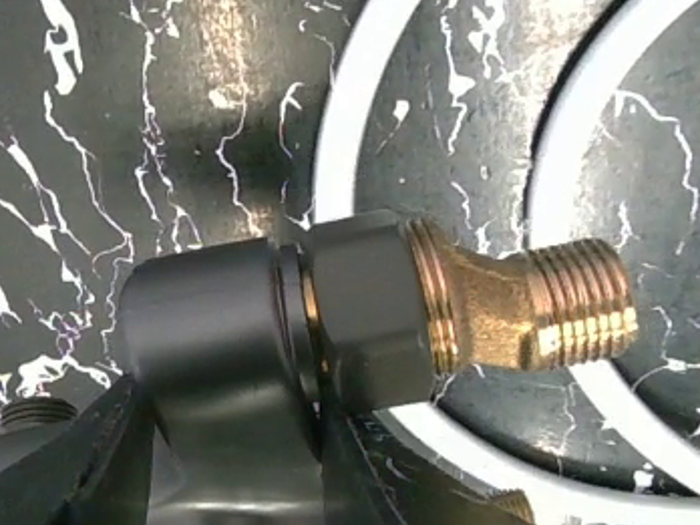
> So how far away from us is the surface at (194, 15) in this picture, in inches? No need to be exact. Just the number.
10
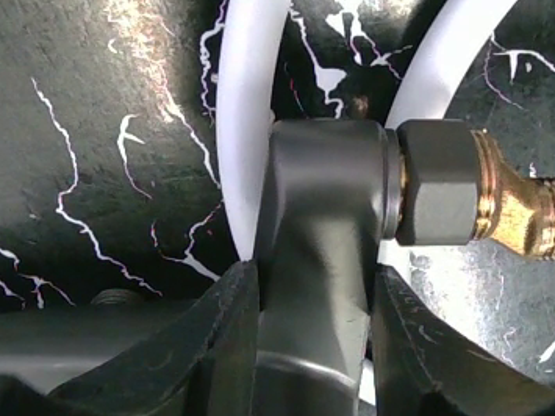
> So how far away from us is the surface at (474, 401) in this picture, in inches? No need to be exact. Just the number.
3
